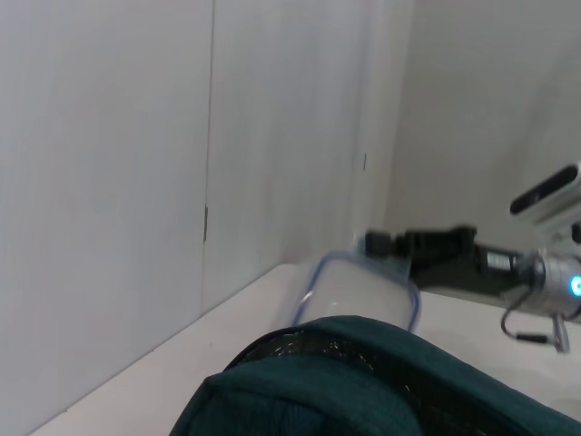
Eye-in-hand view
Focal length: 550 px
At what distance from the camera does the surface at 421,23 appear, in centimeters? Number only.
141.4

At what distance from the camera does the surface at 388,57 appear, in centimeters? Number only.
125.8

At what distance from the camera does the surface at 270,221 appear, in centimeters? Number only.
82.1

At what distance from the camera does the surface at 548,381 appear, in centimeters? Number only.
63.8

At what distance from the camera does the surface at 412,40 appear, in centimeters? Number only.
142.9

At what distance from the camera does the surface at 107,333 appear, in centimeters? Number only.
52.4

